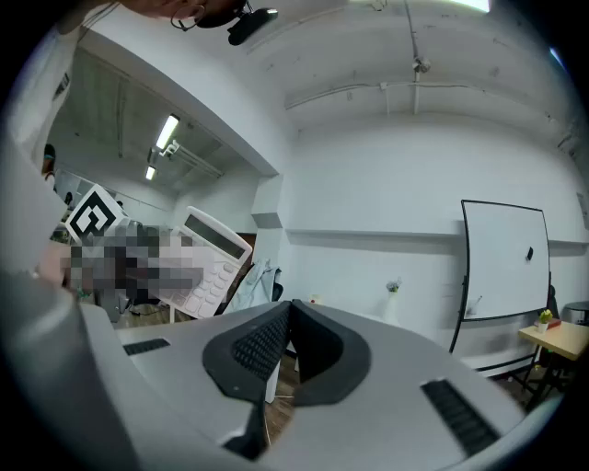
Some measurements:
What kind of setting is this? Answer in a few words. An indoor room with white walls
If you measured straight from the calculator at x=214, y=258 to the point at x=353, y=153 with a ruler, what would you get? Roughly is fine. ~1.7 meters.
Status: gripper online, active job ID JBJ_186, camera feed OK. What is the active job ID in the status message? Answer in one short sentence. The active job ID is JBJ_186.
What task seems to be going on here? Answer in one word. Grasping
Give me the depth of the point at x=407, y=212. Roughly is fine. ~1.0 meters.
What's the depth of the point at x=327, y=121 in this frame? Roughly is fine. ~1.7 meters.
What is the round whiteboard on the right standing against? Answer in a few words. The whiteboard is rectangular, not round.
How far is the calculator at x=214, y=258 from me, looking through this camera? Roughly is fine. ~0.2 meters.
